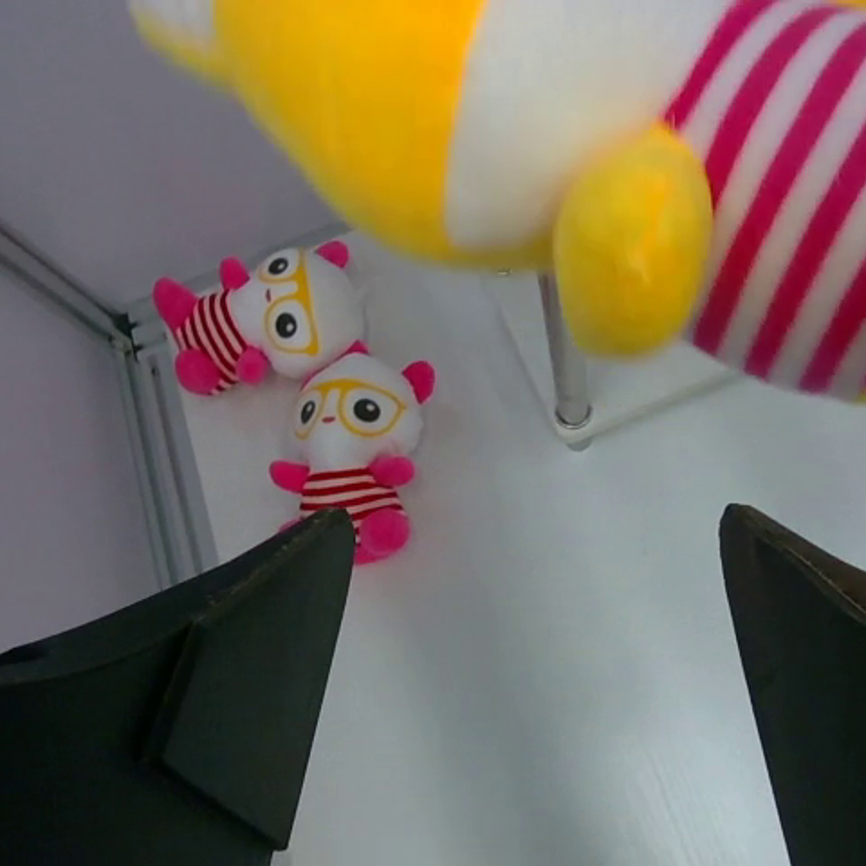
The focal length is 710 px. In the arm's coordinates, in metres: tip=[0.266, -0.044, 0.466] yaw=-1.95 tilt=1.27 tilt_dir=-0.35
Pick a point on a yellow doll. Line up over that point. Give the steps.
Yellow doll: pixel (830, 193)
Where the gripper would land: (596, 675)
Error right in the image ~ 0.055 m
Error up in the image ~ 0.042 m
Image right, in the arm's axes = (cos(yaw), sin(yaw)) = (cos(-1.95), sin(-1.95)) = (-0.370, -0.929)
Image up, in the arm's axes = (-sin(yaw), cos(yaw)) = (0.929, -0.370)
Move = error right * image right + error up * image up = 0.055 * (-0.370, -0.929) + 0.042 * (0.929, -0.370) = (0.019, -0.067) m
Target = tip + move = (0.266, -0.044) + (0.019, -0.067) = (0.285, -0.111) m
Length of the move = sqrt(0.019**2 + (-0.067)**2) = 0.070 m
Lined up already (within 0.02 m)? 0.070 >= 0.02, so no
